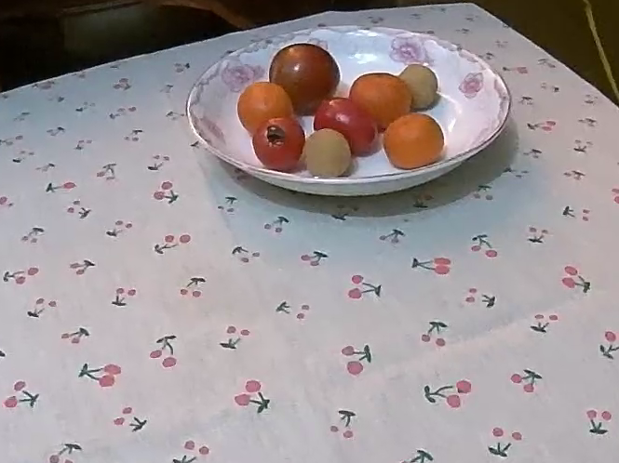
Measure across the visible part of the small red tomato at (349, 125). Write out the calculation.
Actual size ≈ 3.6 cm
Endpoints: (319, 105), (374, 141)
Size in the image = √((374 - 319)² + (141 - 105)²) = 66 px
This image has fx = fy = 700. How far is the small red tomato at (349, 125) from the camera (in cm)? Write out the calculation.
Distance from the camera = focal length · actual size / size in the image = 700 · 3.6 / 66 = 38.2 cm
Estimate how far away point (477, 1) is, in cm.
53.1
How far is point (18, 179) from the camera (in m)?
0.406
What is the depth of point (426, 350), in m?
0.279
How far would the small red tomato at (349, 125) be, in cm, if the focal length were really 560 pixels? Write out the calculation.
Distance from the camera = focal length · actual size / size in the image = 560 · 3.6 / 66 = 30.5 cm
